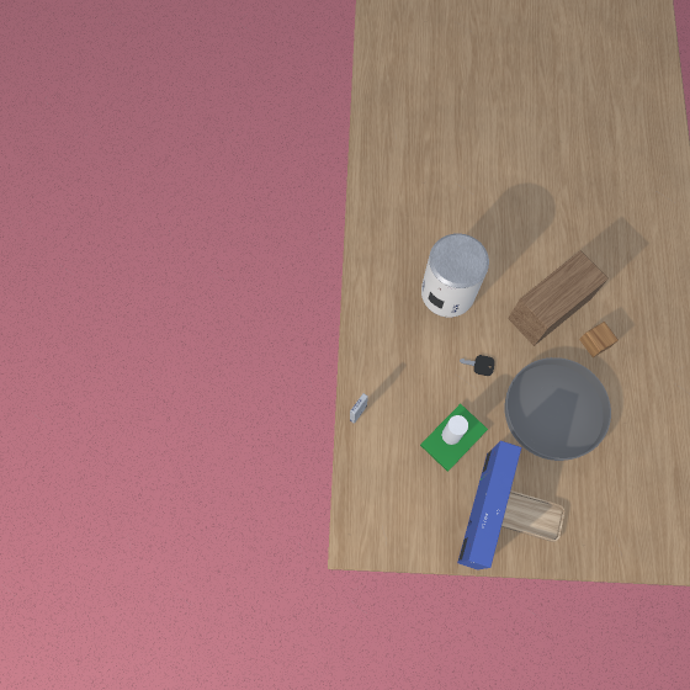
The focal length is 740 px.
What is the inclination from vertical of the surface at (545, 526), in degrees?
90
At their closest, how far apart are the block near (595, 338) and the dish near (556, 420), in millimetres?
26
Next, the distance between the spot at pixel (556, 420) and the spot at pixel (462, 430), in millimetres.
152
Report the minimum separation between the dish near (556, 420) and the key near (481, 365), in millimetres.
27
